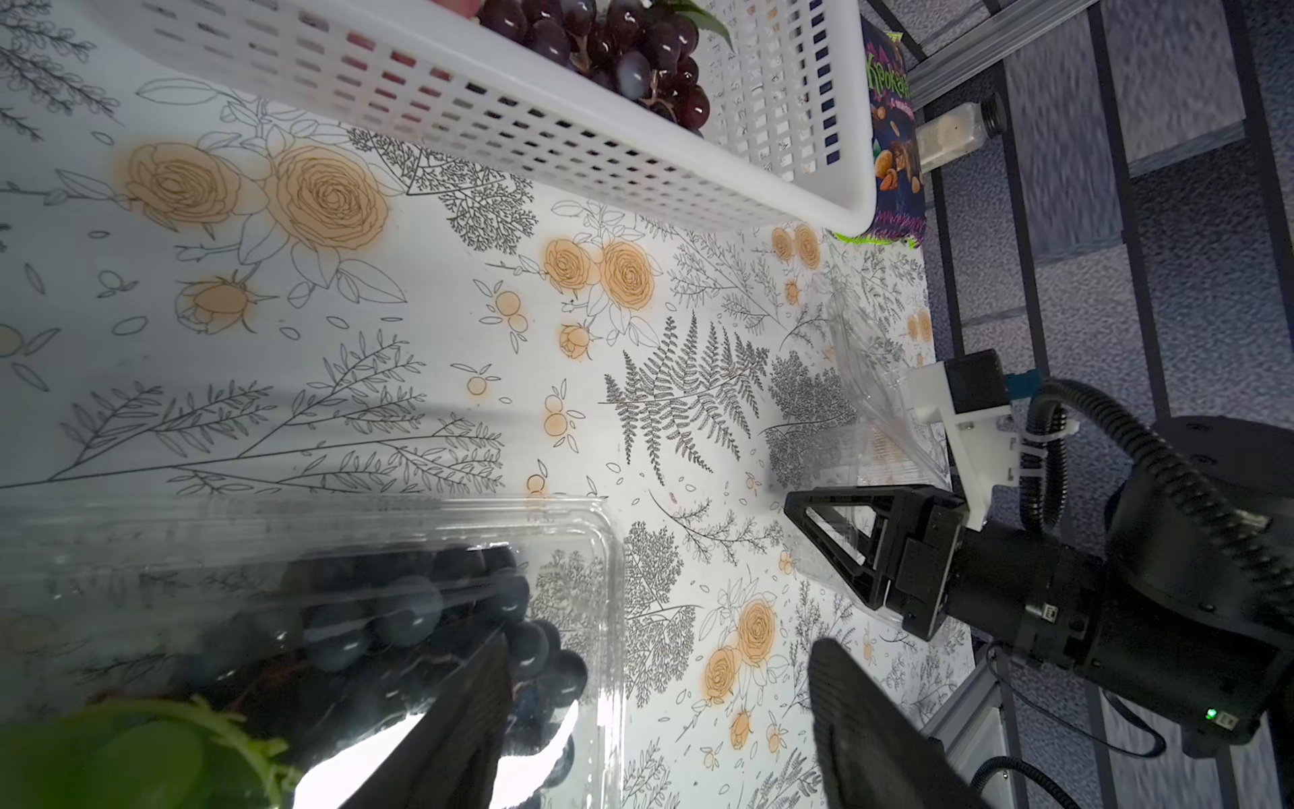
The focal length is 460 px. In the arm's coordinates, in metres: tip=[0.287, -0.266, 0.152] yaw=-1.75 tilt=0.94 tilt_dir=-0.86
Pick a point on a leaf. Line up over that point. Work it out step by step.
Leaf: pixel (164, 91)
Going straight down, the gripper lands at: (496, 598)
Offset right in the picture ≈ -0.109 m
Offset up in the picture ≈ 0.158 m
Picture right, in the arm's axes = (cos(yaw), sin(yaw)) = (cos(-1.75), sin(-1.75)) = (-0.178, -0.984)
Picture up, in the arm's axes = (-sin(yaw), cos(yaw)) = (0.984, -0.178)
Move = offset right × picture right + offset up × picture up = -0.109 × (-0.178, -0.984) + 0.158 × (0.984, -0.178) = (0.175, 0.079) m
Target = tip + move = (0.287, -0.266) + (0.175, 0.079) = (0.462, -0.187) m
Length of the move = √(0.175² + 0.079²) = 0.192 m
Lined up before moving (within 0.02 m)? 0.192 ≥ 0.02, so no
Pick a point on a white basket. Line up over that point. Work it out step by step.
White basket: pixel (388, 65)
Going straight down, the gripper lands at: (496, 598)
Offset right in the picture ≈ -0.054 m
Offset up in the picture ≈ 0.151 m
Picture right, in the arm's axes = (cos(yaw), sin(yaw)) = (cos(-1.75), sin(-1.75)) = (-0.178, -0.984)
Picture up, in the arm's axes = (-sin(yaw), cos(yaw)) = (0.984, -0.178)
Move = offset right × picture right + offset up × picture up = -0.054 × (-0.178, -0.984) + 0.151 × (0.984, -0.178) = (0.158, 0.026) m
Target = tip + move = (0.287, -0.266) + (0.158, 0.026) = (0.445, -0.240) m
Length of the move = √(0.158² + 0.026²) = 0.160 m
Lined up before moving (within 0.02 m)? 0.160 ≥ 0.02, so no
